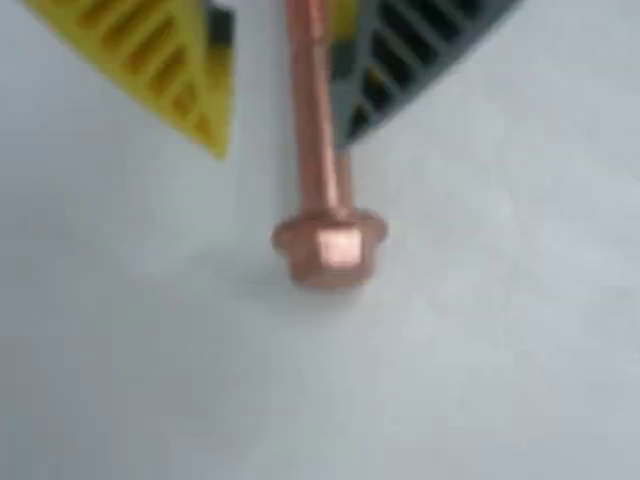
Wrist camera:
From where this photo was taken, how far away is the spot at pixel (x=119, y=95)? Answer: The spot at pixel (x=119, y=95) sits 19.4 cm from the camera.
Is the spot at pixel (x=77, y=68) more distant from the camera than 10 cm? Answer yes or no. Answer: yes
What's the depth of the spot at pixel (x=227, y=168) in this frame? Answer: The camera's distance to the spot at pixel (x=227, y=168) comes out to 19.6 cm.
So how far is the spot at pixel (x=77, y=68) from the spot at pixel (x=119, y=95)? Answer: Taking depth into account, the spot at pixel (x=77, y=68) and the spot at pixel (x=119, y=95) are 2.0 cm apart.
